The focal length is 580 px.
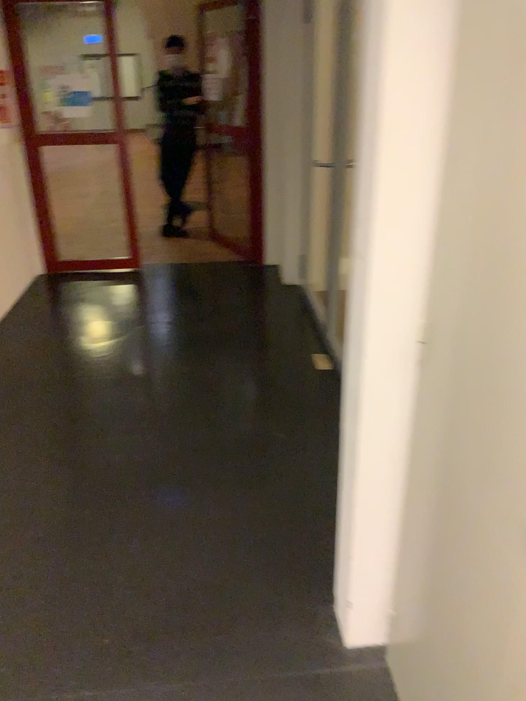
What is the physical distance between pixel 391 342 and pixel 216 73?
3.99 meters

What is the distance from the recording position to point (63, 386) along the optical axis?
3111 millimetres

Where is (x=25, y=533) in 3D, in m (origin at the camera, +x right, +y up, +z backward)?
(-0.84, -0.67, -2.05)

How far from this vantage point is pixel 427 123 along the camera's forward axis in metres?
1.00

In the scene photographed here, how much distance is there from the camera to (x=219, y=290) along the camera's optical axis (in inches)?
177

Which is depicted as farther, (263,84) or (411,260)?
(263,84)

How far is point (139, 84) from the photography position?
440cm

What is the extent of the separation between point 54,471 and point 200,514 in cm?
69

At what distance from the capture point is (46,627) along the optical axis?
169 cm

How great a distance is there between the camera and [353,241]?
1.18 metres

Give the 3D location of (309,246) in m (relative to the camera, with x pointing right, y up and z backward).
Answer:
(0.36, 0.73, -4.42)

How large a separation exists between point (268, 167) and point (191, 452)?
2.95 metres

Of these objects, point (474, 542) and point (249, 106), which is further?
point (249, 106)

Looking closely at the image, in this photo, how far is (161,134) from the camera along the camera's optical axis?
4.55 meters

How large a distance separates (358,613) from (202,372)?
184 cm

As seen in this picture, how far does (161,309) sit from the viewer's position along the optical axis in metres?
4.14

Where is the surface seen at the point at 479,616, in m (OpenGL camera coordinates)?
(0.36, -0.46, -0.97)

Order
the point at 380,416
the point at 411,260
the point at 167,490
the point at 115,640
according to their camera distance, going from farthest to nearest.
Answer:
the point at 167,490 → the point at 115,640 → the point at 380,416 → the point at 411,260

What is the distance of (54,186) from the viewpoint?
15.2 feet

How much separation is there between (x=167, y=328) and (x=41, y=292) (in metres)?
1.28

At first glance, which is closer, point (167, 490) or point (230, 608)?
point (230, 608)

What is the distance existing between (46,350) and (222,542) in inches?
79.5

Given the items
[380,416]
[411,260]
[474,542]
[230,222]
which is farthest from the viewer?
[230,222]
